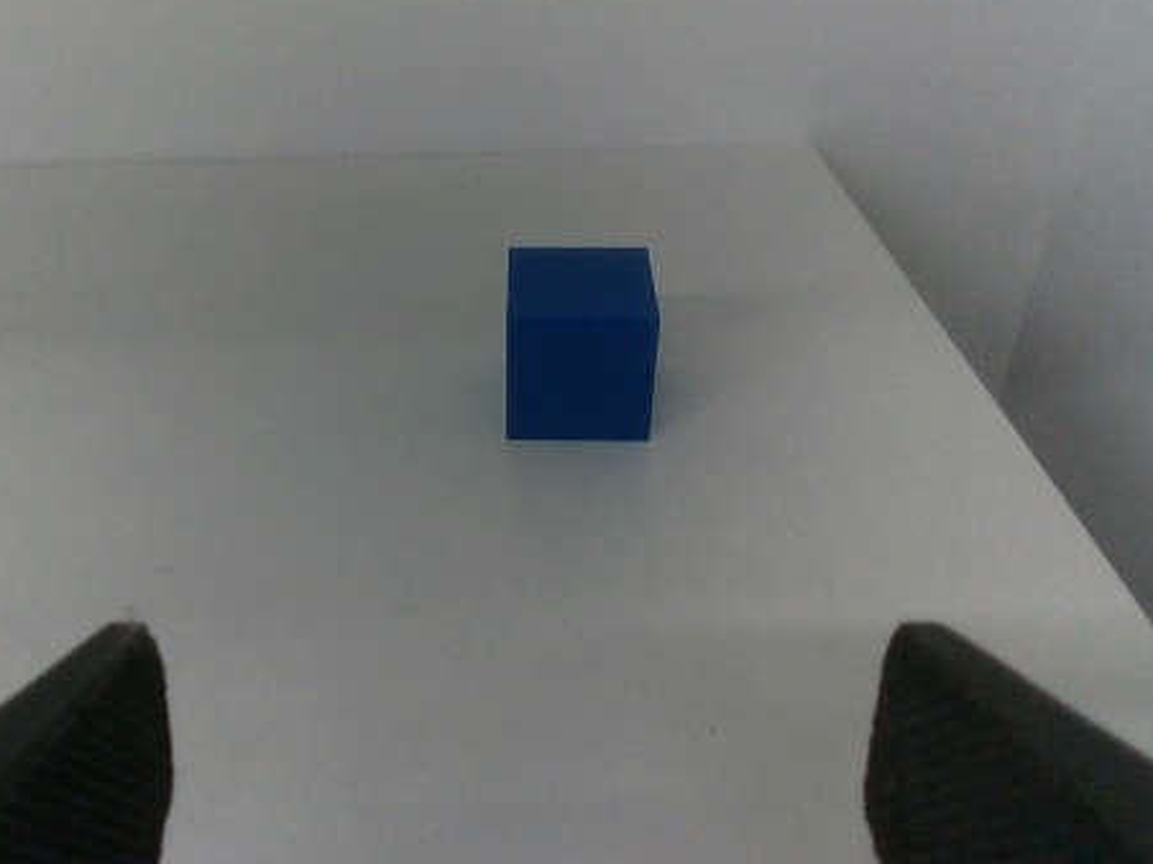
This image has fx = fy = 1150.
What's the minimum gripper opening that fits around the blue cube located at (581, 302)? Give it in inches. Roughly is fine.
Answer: Somewhere near 2 in.
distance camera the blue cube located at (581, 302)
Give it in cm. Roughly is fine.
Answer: The depth is 37 cm.
